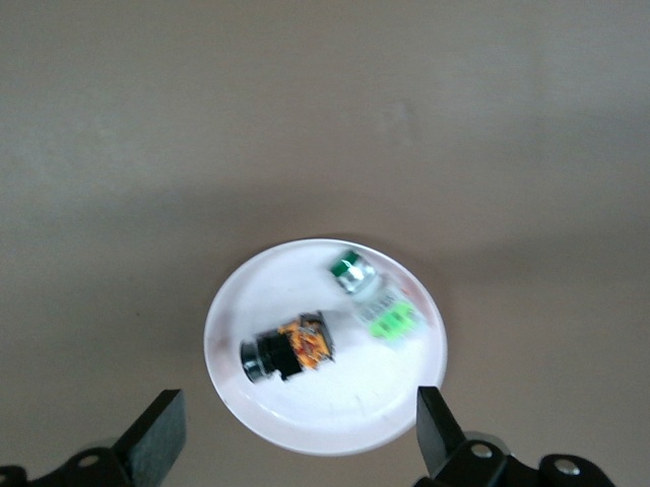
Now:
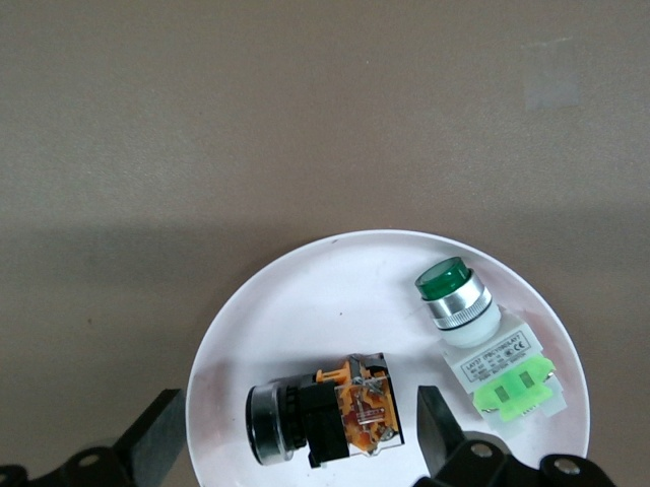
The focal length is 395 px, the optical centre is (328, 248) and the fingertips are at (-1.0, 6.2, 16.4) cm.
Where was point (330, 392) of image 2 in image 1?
[286, 338]
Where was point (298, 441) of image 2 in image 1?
[272, 367]
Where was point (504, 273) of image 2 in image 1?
[378, 255]
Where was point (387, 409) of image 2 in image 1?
[321, 343]
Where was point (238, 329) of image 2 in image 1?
[229, 306]
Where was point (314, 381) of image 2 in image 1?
[277, 332]
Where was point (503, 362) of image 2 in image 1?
[381, 308]
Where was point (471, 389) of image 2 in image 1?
[365, 325]
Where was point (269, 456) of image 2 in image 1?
[257, 377]
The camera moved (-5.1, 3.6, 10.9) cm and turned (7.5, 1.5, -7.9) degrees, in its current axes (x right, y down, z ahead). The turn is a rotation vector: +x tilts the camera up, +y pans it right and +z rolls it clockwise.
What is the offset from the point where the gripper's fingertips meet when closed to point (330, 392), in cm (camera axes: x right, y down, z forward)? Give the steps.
In image 1: (286, 338)
Lens distortion: small
Corrected for the turn = (286, 338) rotated by (-7.5, -1.5, 7.9) degrees = (258, 387)
Disparity in x = 258 − 330 = -72 px
Pixels from centre = 258 − 328 = -70 px
Depth = (focal length × move right − pixels from centre × move ahead) ÷ disparity = (395 × (-5.1) − (-70) × 10.9) ÷ (-72) = (-2014.5 − (-763)) ÷ (-72) = -1251.5 ÷ (-72) = 17.4 cm
Right of the camera = (x − centre x) × depth ÷ focal length = (330 − 328) × 17.4 ÷ 395 = 0.1 cm
Down from the camera = (y − centre y) × depth ÷ focal length = (392 − 248) × 17.4 ÷ 395 = 6.3 cm
Offset = (right, down, depth) − fingertips = (0.1, 6.3, 17.4) − (-1.0, 6.2, 16.4) = (1.1, 0.1, 1.0) cm
If I closed now, would that point be between the fingertips? maybe
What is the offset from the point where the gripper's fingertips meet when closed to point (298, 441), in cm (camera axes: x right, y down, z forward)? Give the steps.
In image 1: (272, 367)
Lens distortion: small
Corrected for the turn = (272, 367) rotated by (-7.5, -1.5, 7.9) degrees = (238, 416)
Disparity in x = 238 − 298 = -60 px
Pixels from centre = 238 − 328 = -90 px
Depth = (focal length × move right − pixels from centre × move ahead) ÷ disparity = (395 × (-5.1) − (-90) × 10.9) ÷ (-60) = (-2014.5 − (-981)) ÷ (-60) = -1033.5 ÷ (-60) = 17.2 cm
Right of the camera = (x − centre x) × depth ÷ focal length = (298 − 328) × 17.2 ÷ 395 = -1.3 cm
Down from the camera = (y − centre y) × depth ÷ focal length = (441 − 248) × 17.2 ÷ 395 = 8.4 cm
Offset = (right, down, depth) − fingertips = (-1.3, 8.4, 17.2) − (-1.0, 6.2, 16.4) = (-0.3, 2.2, 0.8) cm
If I closed now, would that point be between the fingertips? no
